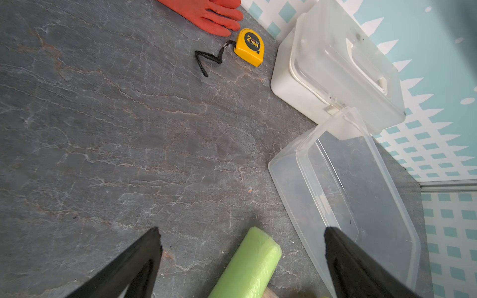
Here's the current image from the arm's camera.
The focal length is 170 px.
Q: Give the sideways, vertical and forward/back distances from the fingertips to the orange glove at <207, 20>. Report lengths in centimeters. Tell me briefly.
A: Roughly 5.9 centimetres left, 14.0 centimetres up and 30.1 centimetres forward.
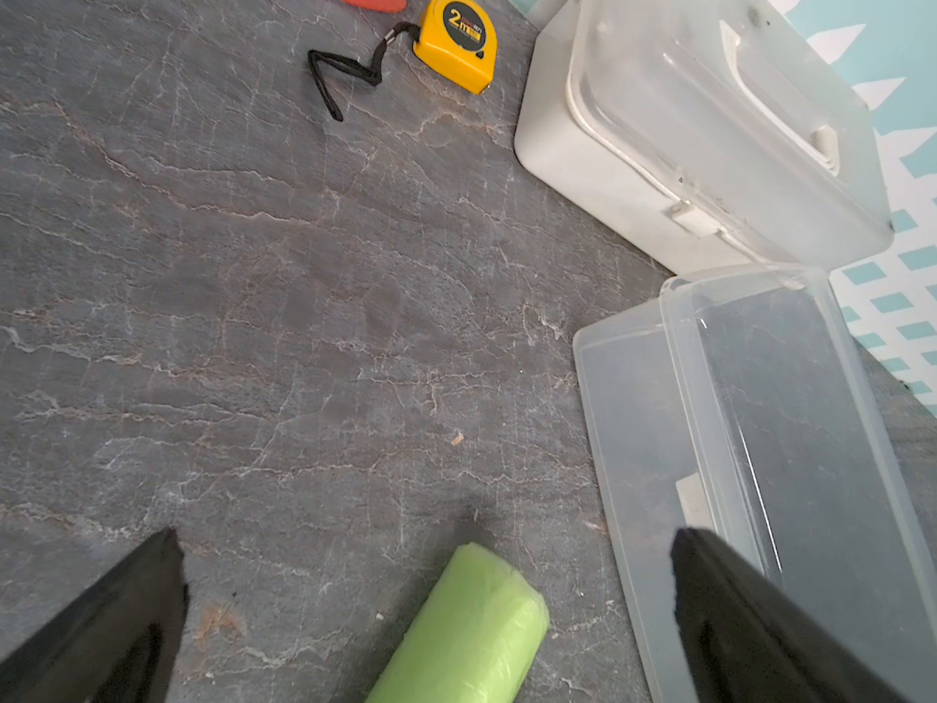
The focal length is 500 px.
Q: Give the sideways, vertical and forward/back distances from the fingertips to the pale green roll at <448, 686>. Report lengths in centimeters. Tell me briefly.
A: Roughly 1.1 centimetres right, 15.0 centimetres down and 5.3 centimetres forward.
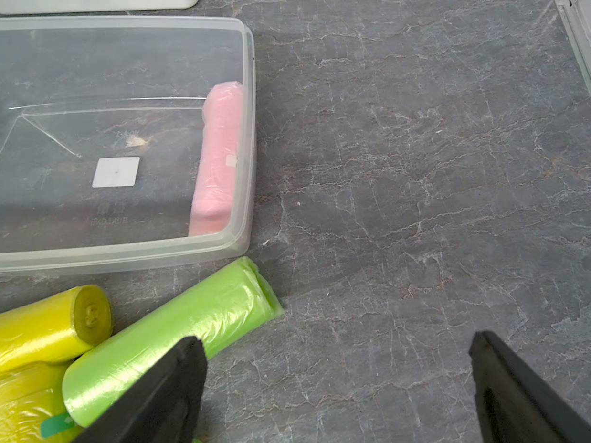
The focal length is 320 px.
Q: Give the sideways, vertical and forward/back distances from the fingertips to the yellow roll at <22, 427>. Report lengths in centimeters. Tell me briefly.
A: Roughly 19.9 centimetres left, 13.4 centimetres down and 5.2 centimetres forward.
